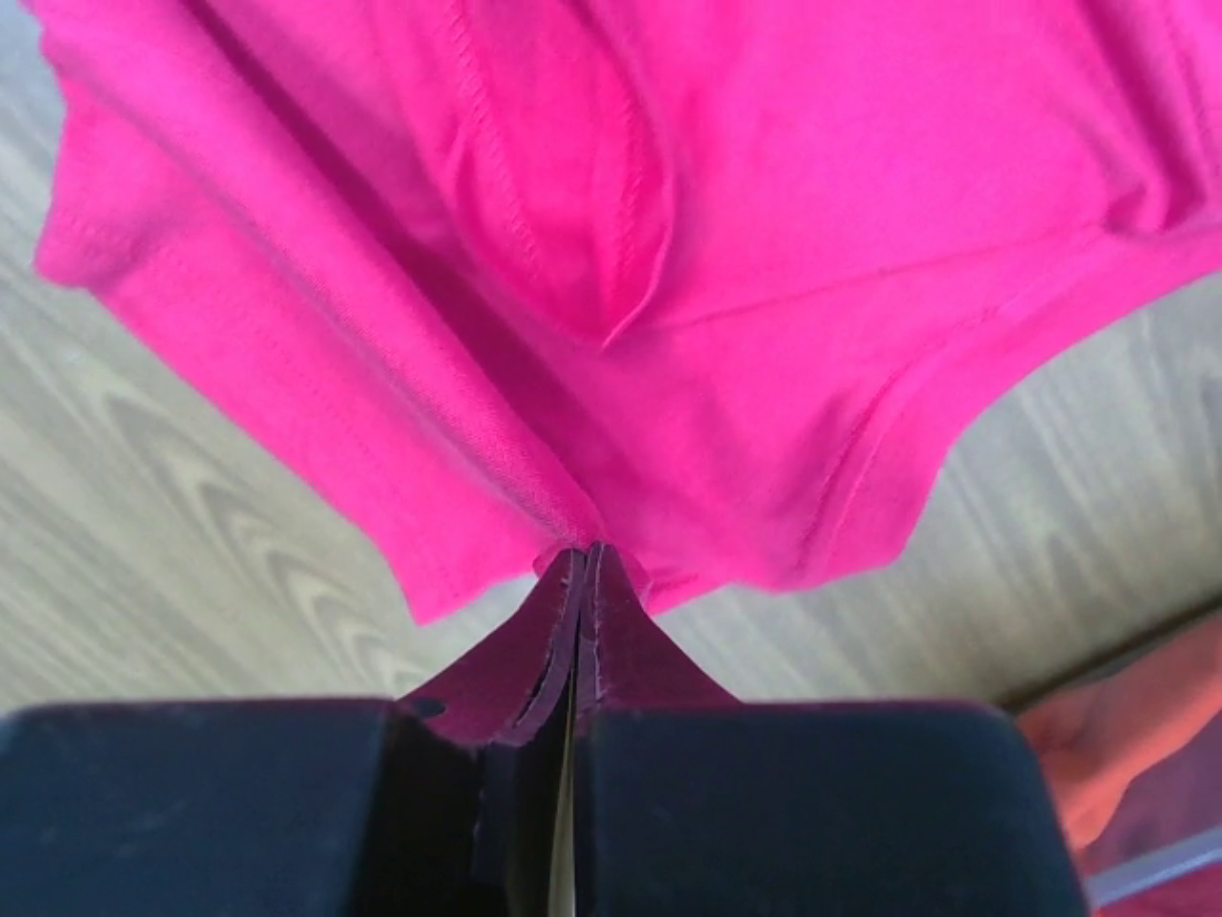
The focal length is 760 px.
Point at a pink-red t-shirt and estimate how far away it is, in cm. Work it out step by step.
Location: (726, 249)
Edges: (111, 311), (1131, 311)
Size in pixels = 1131 - 111 = 1020 px
Real size ≈ 28.3 cm
Depth = focal length × real size / size in pixels = 760 × 28.3 / 1020 = 21.1 cm
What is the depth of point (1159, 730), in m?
0.224
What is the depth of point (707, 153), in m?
0.188
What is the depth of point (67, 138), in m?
0.185
